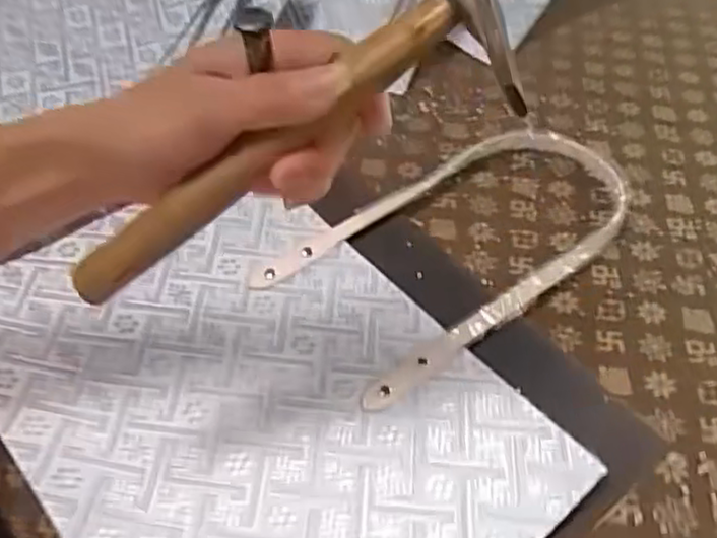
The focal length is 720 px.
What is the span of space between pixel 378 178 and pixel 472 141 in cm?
10.2

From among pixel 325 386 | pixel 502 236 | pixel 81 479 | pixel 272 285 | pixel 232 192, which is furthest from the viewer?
pixel 502 236

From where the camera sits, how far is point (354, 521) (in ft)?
1.38

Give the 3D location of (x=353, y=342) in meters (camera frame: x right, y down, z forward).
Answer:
(-0.003, 0.052, 0.502)

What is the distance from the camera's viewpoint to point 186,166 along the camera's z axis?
0.34 metres

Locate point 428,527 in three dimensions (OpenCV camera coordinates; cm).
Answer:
(4.1, 15.3, 41.6)

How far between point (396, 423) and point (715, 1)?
67.9 centimetres

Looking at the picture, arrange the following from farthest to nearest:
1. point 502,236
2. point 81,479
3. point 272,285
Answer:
point 502,236 > point 272,285 > point 81,479

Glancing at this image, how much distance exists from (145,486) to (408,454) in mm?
159

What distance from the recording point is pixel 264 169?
1.099 feet

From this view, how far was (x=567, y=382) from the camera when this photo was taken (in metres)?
0.49

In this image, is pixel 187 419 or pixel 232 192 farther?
pixel 187 419

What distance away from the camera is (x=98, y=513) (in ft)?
1.37

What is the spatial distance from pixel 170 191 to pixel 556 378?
0.957 ft

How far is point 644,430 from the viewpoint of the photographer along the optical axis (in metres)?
0.47

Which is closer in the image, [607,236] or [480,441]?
[480,441]

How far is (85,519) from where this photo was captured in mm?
413

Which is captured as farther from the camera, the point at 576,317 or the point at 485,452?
the point at 576,317

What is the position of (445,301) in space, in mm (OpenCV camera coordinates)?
(64, 24, 520)

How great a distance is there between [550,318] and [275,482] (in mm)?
234

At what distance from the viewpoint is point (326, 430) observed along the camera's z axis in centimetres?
46.1

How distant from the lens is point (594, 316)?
0.54 m

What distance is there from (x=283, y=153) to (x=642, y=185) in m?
0.41
